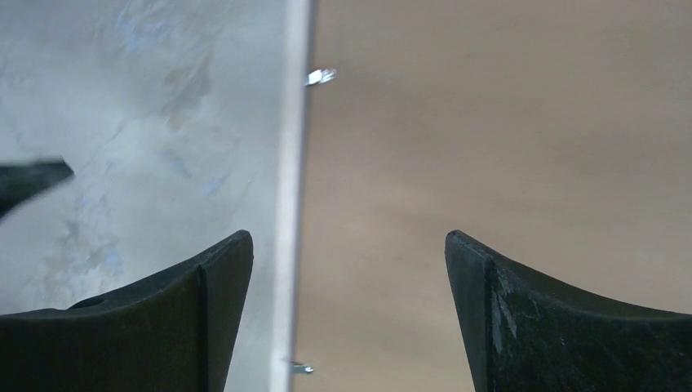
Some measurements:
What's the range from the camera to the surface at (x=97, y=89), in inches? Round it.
The depth is 12 in.
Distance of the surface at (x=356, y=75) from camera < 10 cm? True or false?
False
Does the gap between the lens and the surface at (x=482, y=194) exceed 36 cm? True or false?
False
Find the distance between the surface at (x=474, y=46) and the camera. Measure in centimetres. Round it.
The depth is 23 cm.
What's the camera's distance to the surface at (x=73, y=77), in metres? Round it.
Looks like 0.32 m.
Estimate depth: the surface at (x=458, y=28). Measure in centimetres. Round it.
It's 23 cm away.
